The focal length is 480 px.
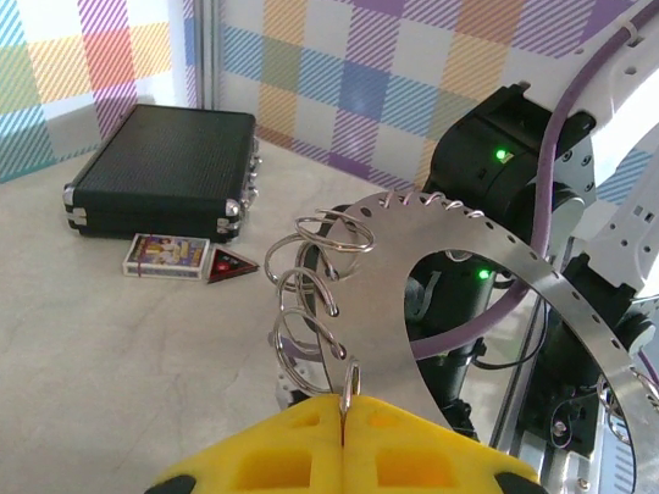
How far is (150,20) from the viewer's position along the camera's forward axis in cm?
82.5

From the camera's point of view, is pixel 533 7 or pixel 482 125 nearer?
pixel 482 125

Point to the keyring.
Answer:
[334,232]

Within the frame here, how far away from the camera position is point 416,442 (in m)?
0.072

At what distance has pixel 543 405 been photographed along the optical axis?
1.557 feet

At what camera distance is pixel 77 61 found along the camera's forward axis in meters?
0.736

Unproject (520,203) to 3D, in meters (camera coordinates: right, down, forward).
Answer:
(0.100, -0.023, 0.247)

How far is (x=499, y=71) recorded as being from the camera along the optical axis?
0.712 metres

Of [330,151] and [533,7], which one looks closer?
[533,7]

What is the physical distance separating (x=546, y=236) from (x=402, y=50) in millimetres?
634

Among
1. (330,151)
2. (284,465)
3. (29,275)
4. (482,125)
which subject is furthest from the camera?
(330,151)

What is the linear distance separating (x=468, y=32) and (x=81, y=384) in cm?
68.1

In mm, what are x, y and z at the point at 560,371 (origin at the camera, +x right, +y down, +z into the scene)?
(241, 129, 492)

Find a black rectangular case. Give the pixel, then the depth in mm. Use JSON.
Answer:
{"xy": [162, 171], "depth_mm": 624}

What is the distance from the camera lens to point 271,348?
1.614ft

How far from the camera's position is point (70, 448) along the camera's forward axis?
1.278 feet

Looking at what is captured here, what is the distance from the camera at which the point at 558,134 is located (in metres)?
0.244

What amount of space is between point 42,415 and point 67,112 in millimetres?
524

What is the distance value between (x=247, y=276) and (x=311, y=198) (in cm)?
21.4
